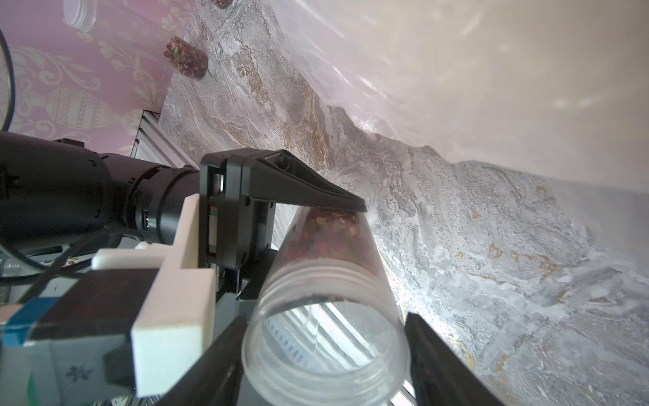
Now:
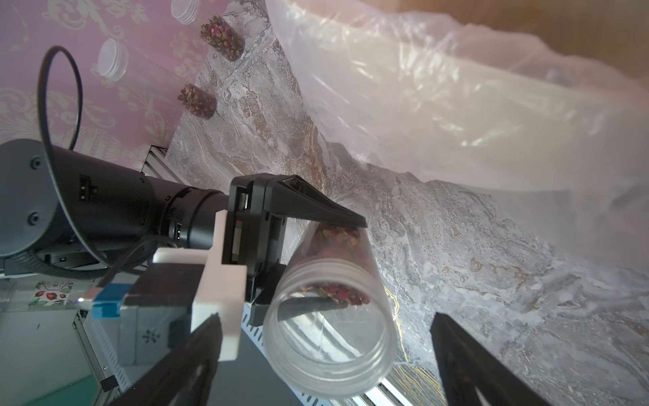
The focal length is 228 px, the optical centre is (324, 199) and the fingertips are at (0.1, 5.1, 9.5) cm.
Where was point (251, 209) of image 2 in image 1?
[227, 194]
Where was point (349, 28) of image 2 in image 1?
out of view
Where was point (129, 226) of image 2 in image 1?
[76, 219]
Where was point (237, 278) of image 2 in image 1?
[199, 288]
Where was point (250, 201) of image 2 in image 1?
[225, 184]
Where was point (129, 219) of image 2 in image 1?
[74, 211]
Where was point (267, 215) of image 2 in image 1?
[247, 200]
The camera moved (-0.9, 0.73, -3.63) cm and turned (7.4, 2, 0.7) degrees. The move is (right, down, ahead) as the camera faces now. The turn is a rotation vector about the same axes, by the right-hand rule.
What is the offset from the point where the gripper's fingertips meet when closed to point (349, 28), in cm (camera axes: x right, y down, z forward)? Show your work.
In image 1: out of view, so can't triangulate
Depth: about 8.3 cm
Right of the camera: about 0.9 cm
Down from the camera: about -5.8 cm
From the fingertips = (right, down, depth) - fingertips = (0.9, -5.8, 8.3) - (0.1, 5.1, 9.5) = (0.8, -10.9, -1.2) cm
If I closed now, would that point be between the fingertips? no
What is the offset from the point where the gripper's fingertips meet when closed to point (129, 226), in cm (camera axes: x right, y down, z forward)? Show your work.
In image 1: (76, 219)
Lens distortion: small
Corrected for the turn = (76, 219) rotated by (-7.4, -2, -0.7) degrees = (53, 254)
Disparity in x = 53 - 129 = -76 px
Pixels from centre = 53 - 324 = -271 px
Depth = (focal length * move right - pixels from centre * move ahead) / disparity = (228 * (-0.9) - (-271) * (-3.63)) / (-76) = (-205.2 - 983.73) / (-76) = -1188.93 / (-76) = 15.6 cm
Right of the camera = (x - centre x) * depth / focal length = (129 - 324) * 15.6 / 228 = -13.3 cm
Down from the camera = (y - centre y) * depth / focal length = (226 - 199) * 15.6 / 228 = 1.8 cm
From the fingertips = (right, down, depth) - fingertips = (-13.3, 1.8, 15.6) - (0.1, 5.1, 9.5) = (-13.4, -3.3, 6.1) cm
If I closed now, would that point be between the fingertips? no
